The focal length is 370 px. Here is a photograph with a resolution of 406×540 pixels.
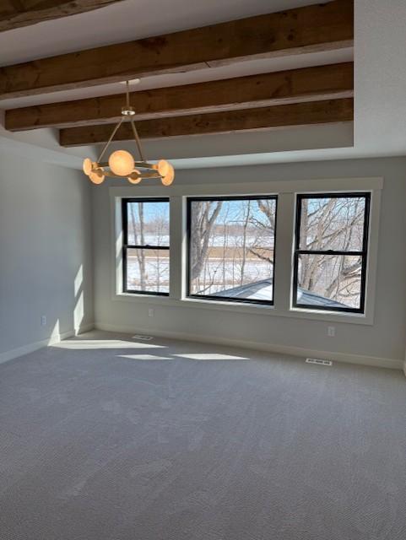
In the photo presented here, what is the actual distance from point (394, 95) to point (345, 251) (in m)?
2.47

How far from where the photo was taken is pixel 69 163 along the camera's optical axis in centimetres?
491

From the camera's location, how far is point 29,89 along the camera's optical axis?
2.64m

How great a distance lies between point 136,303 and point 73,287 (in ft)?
3.16

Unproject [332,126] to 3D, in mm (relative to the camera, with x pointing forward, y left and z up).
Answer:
(3744, -1322, 1464)

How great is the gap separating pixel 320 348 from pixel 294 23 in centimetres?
368

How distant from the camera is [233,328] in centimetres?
507

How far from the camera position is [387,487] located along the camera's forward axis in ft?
7.57

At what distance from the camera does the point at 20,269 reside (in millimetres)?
4586

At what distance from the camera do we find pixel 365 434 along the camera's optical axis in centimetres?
291

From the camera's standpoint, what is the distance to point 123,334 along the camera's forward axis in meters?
5.61

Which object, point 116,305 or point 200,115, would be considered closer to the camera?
point 200,115

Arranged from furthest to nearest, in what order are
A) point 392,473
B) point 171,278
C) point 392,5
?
1. point 171,278
2. point 392,473
3. point 392,5

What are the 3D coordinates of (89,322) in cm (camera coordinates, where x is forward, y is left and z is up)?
(584, 181, -84)

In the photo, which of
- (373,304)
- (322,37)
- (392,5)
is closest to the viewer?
(392,5)

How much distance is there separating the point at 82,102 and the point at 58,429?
9.20 feet

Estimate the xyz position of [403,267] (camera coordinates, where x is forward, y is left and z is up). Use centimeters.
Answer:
(417, -228, 3)

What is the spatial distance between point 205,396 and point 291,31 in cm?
297

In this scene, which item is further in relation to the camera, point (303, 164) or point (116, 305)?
point (116, 305)

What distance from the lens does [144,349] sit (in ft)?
16.0

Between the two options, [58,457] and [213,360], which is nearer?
[58,457]

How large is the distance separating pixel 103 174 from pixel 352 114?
2172 millimetres

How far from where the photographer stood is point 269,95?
2.75 metres
